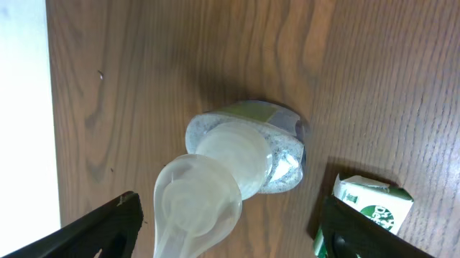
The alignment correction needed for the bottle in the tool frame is 16 millimeters right and 8 millimeters up.
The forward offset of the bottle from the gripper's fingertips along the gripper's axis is 27 millimeters.
